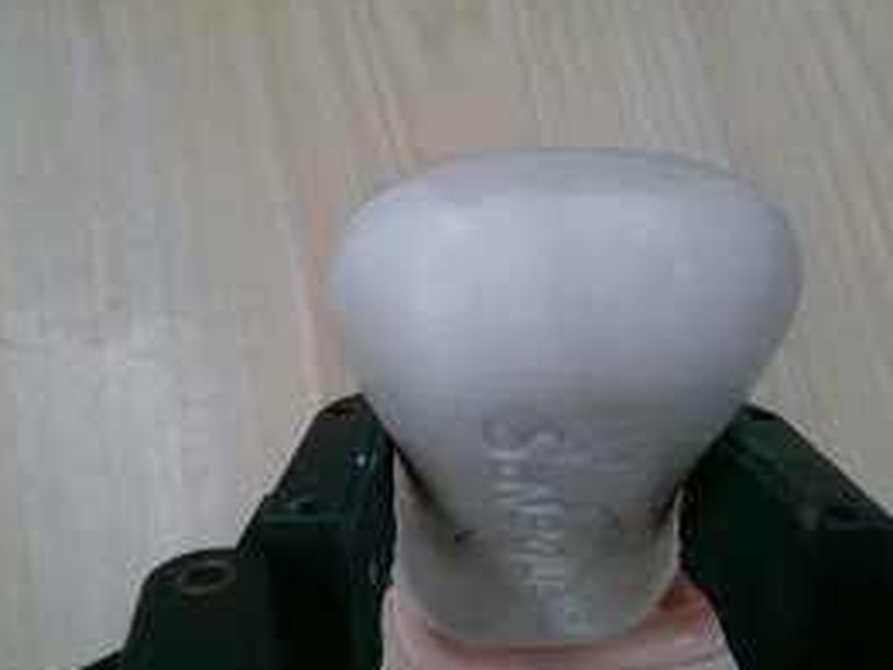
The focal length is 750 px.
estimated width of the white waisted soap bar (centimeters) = 4.2
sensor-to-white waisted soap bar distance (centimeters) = 7.2
